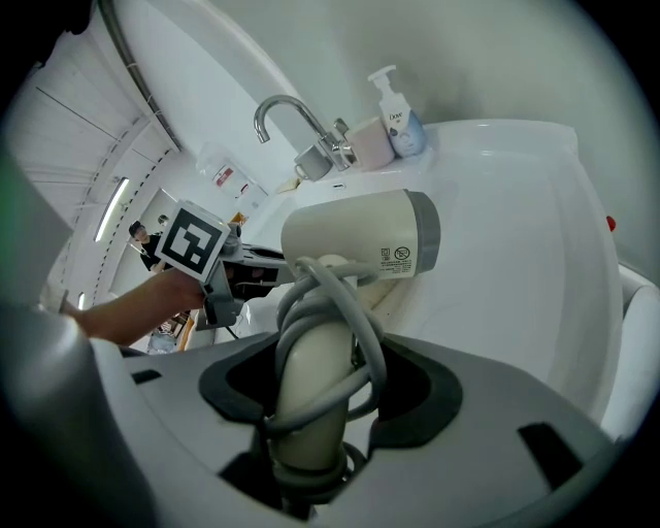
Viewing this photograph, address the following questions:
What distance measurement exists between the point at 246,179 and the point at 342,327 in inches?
65.08

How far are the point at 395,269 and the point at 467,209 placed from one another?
176mm

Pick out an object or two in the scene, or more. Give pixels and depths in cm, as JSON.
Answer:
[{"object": "hair dryer", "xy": [361, 241], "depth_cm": 10.0}]

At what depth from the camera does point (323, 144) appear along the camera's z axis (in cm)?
35.7

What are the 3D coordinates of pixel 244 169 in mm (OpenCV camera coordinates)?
(-745, -786, 1161)

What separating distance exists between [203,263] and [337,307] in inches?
5.78

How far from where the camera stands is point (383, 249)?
98mm

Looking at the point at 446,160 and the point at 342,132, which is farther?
the point at 342,132

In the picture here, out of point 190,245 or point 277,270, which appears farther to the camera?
point 277,270

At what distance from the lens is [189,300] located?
15.9 cm

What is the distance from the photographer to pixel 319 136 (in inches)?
13.45

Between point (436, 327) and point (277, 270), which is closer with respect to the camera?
point (436, 327)

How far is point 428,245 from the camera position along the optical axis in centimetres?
9.5

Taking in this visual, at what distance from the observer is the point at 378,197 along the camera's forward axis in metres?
0.102

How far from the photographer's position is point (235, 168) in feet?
3.898

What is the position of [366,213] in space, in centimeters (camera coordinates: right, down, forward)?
(2.4, -3.0, 9.9)

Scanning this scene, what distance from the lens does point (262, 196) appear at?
1.392 meters

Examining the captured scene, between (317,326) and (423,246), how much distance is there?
0.083 meters
